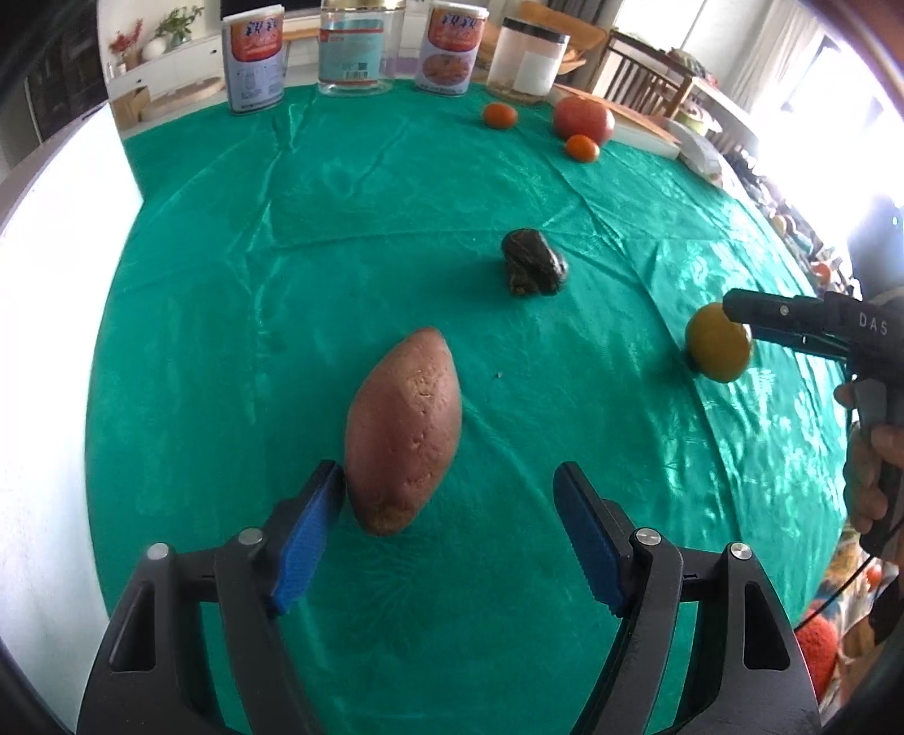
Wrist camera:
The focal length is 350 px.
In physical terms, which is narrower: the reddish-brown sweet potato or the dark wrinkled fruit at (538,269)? dark wrinkled fruit
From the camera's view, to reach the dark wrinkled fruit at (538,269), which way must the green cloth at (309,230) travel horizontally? right
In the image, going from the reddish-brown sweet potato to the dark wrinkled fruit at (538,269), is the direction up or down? up
